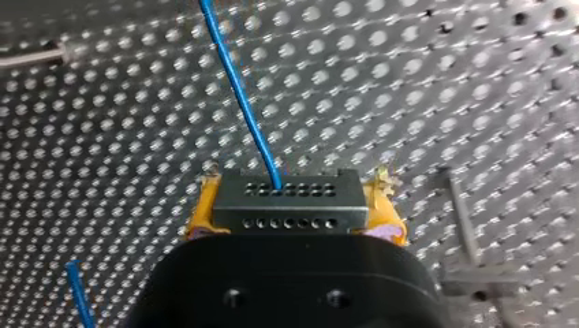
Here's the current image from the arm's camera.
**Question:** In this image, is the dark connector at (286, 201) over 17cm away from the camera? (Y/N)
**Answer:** N

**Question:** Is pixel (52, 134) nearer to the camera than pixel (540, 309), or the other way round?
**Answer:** pixel (540, 309)

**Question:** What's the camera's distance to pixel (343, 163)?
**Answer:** Roughly 29.9cm from the viewpoint.

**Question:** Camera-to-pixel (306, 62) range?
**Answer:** 27.6cm.

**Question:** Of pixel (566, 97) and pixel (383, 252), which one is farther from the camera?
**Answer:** The farther one is pixel (566, 97).

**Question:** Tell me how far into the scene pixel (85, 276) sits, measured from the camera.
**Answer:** I'd estimate 41.8cm.

